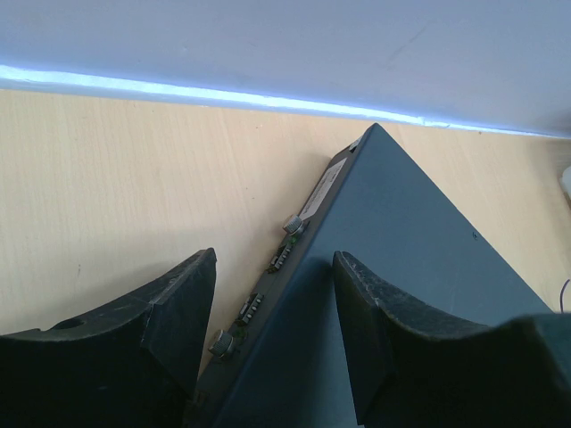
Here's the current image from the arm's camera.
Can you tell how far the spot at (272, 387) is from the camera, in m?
Close to 0.124 m.
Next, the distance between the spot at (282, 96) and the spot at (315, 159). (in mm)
Approximately 47 mm.
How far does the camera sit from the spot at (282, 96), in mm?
It's about 229 mm away.
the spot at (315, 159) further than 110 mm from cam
Yes.
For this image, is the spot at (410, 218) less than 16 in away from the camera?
Yes.
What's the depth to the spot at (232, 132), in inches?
7.8 in or so.
